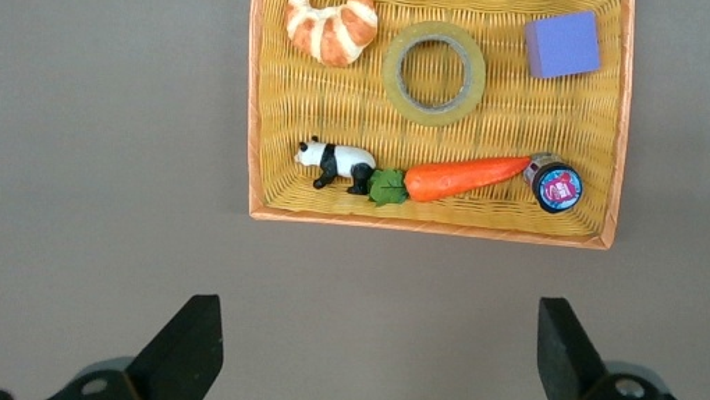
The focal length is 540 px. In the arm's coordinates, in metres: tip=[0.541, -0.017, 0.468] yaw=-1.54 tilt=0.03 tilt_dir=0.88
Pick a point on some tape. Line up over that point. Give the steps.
Tape: pixel (432, 116)
Spot straight below the gripper: (414, 151)
Gap right in the image: about 0.022 m
Gap up in the image: about 0.042 m
Image right, in the arm's axes = (cos(yaw), sin(yaw)) = (cos(-1.54), sin(-1.54)) = (0.031, -1.000)
Image up, in the arm's axes = (-sin(yaw), cos(yaw)) = (1.000, 0.031)
Move = gap right * image right + gap up * image up = 0.022 * (0.031, -1.000) + 0.042 * (1.000, 0.031) = (0.043, -0.021) m
Target = tip + move = (0.541, -0.017) + (0.043, -0.021) = (0.584, -0.038) m
Distance to move = sqrt(0.043^2 + (-0.021)^2) = 0.048 m
Lined up to begin with (within 0.02 m)? 0.048 >= 0.02, so no
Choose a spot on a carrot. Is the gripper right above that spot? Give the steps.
Carrot: pixel (429, 181)
Spot straight below the gripper: (414, 151)
Gap right in the image: about 0.018 m
Gap up in the image: about -0.032 m
Image right, in the arm's axes = (cos(yaw), sin(yaw)) = (cos(-1.54), sin(-1.54)) = (0.031, -1.000)
Image up, in the arm's axes = (-sin(yaw), cos(yaw)) = (1.000, 0.031)
Move = gap right * image right + gap up * image up = 0.018 * (0.031, -1.000) + (-0.032) * (1.000, 0.031) = (-0.031, -0.019) m
Target = tip + move = (0.541, -0.017) + (-0.031, -0.019) = (0.510, -0.036) m
Distance to move = sqrt((-0.031)^2 + (-0.019)^2) = 0.036 m
Lined up (within 0.02 m)? 0.036 >= 0.02, so no
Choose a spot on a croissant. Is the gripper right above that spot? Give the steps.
Croissant: pixel (333, 35)
Spot straight below the gripper: (414, 151)
Gap right in the image: about -0.081 m
Gap up in the image: about 0.131 m
Image right, in the arm's axes = (cos(yaw), sin(yaw)) = (cos(-1.54), sin(-1.54)) = (0.031, -1.000)
Image up, in the arm's axes = (-sin(yaw), cos(yaw)) = (1.000, 0.031)
Move = gap right * image right + gap up * image up = -0.081 * (0.031, -1.000) + 0.131 * (1.000, 0.031) = (0.128, 0.085) m
Target = tip + move = (0.541, -0.017) + (0.128, 0.085) = (0.669, 0.068) m
Distance to move = sqrt(0.128^2 + 0.085^2) = 0.154 m
Lined up (within 0.02 m)? 0.154 >= 0.02, so no
